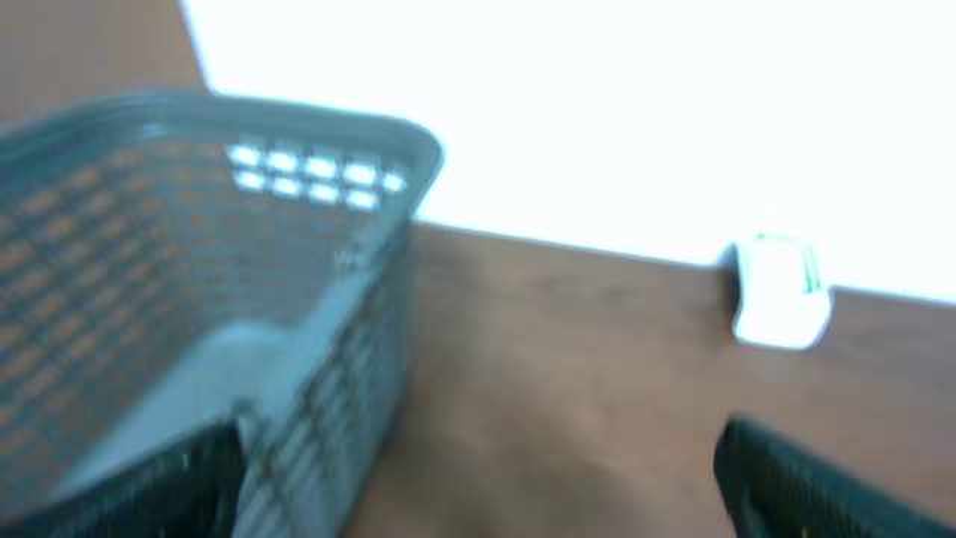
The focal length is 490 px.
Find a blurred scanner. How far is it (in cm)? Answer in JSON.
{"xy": [778, 292], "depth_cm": 53.7}
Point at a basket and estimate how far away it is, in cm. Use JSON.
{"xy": [224, 299], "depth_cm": 50.9}
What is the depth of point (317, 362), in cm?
18.0
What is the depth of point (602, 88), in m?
0.56
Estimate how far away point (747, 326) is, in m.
0.57
